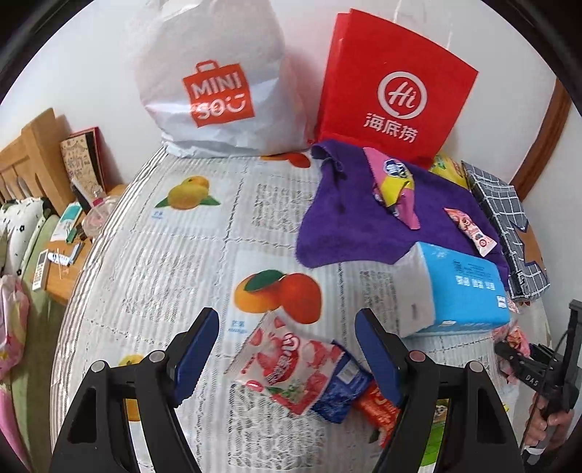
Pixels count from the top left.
> So how far away from us is the red packet @ (378, 408) in this picture?
(A) 13.1 cm (B) 19.4 cm
(A) 13.1 cm
> Judging from the image, how far is the white MINISO bag @ (215, 80) from the pink-yellow packet @ (397, 186)?
(A) 53.4 cm (B) 14.3 cm (C) 103.0 cm (D) 27.7 cm
(D) 27.7 cm
> Which is the more distant of the small pink sachet @ (469, 233) and the white MINISO bag @ (215, 80)?
(A) the white MINISO bag (B) the small pink sachet
(B) the small pink sachet
> depth of the purple towel @ (364, 218)
(A) 3.7 cm (B) 14.3 cm (C) 7.3 cm (D) 28.0 cm
(D) 28.0 cm
> At what distance from the camera does pixel (234, 245) appear?
(A) 6.1 cm (B) 23.4 cm (C) 9.6 cm (D) 15.0 cm
(B) 23.4 cm
